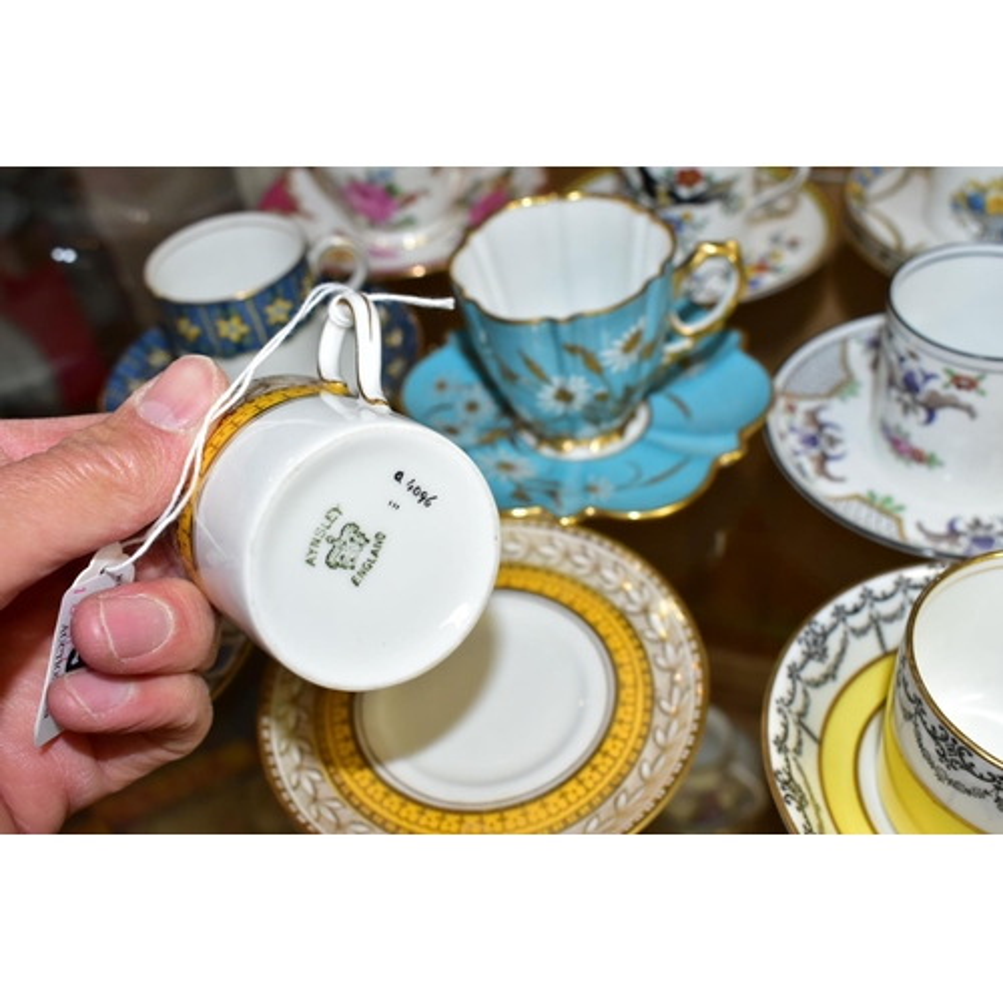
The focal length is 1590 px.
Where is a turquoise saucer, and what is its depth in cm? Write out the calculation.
Pixel: (614, 474)
Edge pixels: (414, 418), (759, 426)
Apparent size = √((759 - 414)² + (426 - 418)²) = 345 px
Real size ≈ 9.9 cm
Distance = focal length × real size / apparent size = 1590 × 9.9 / 345 = 45.6 cm
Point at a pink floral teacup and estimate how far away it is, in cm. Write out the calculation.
Pixel: (402, 201)
Edge pixels: (327, 193), (468, 201)
Apparent size = √((468 - 327)² + (201 - 193)²) = 141 px
Real size ≈ 4.7 cm
Distance = focal length × real size / apparent size = 1590 × 4.7 / 141 = 53.0 cm
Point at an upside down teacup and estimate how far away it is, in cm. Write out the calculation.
Pixel: (342, 524)
Edge pixels: (285, 376), (398, 681)
Apparent size = √((398 - 285)² + (681 - 376)²) = 325 px
Real size ≈ 6.9 cm
Distance = focal length × real size / apparent size = 1590 × 6.9 / 325 = 33.8 cm
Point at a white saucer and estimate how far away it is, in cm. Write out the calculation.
Pixel: (508, 709)
Edge pixels: (275, 793), (701, 644)
Apparent size = √((701 - 275)² + (793 - 644)²) = 451 px
Real size ≈ 11.4 cm
Distance = focal length × real size / apparent size = 1590 × 11.4 / 451 = 40.2 cm
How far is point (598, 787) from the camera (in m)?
0.385
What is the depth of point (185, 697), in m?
0.383
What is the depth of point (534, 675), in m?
0.415
